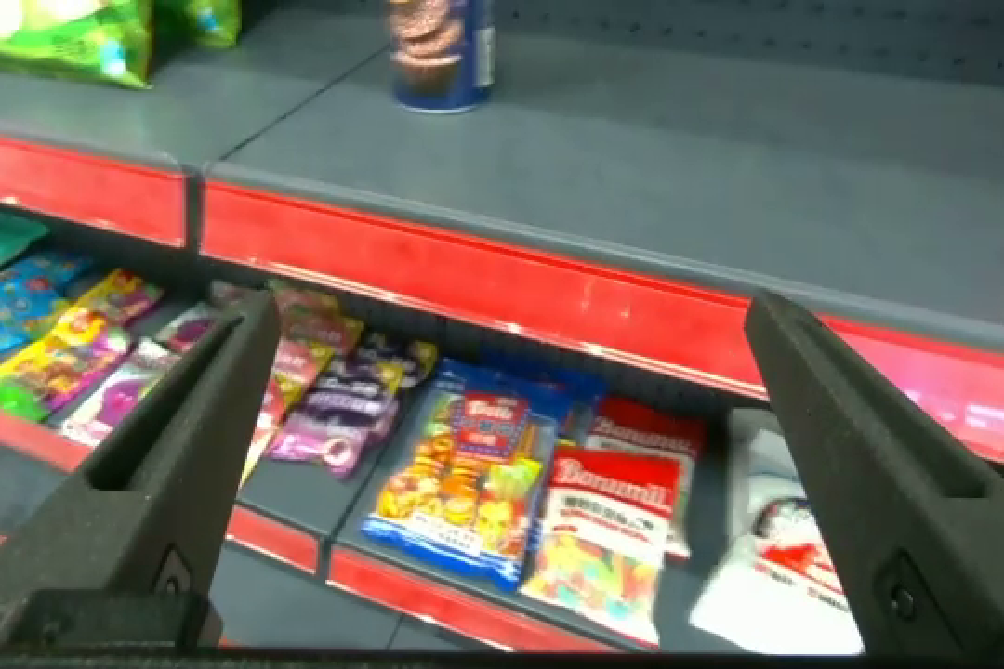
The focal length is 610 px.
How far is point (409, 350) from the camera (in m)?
0.79
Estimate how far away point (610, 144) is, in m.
0.34
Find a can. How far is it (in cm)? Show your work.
Pixel: (435, 45)
Edges: (391, 56), (493, 56)
Apparent span = 493 − 391 = 102 px
Real span ≈ 6.2 cm
Depth = focal length × real span / apparent span = 610 × 6.2 / 102 = 37.1 cm
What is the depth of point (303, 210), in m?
0.30
